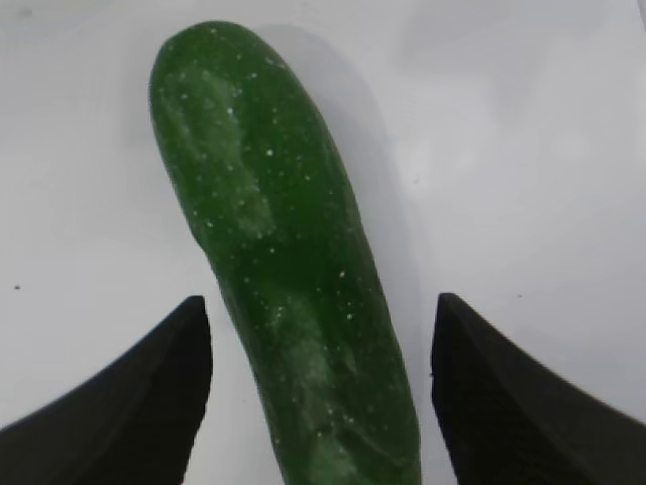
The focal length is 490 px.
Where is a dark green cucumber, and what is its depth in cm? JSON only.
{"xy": [252, 161], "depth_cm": 12.0}
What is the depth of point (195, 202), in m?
0.124
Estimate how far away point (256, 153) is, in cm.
12.0
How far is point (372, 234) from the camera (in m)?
0.170
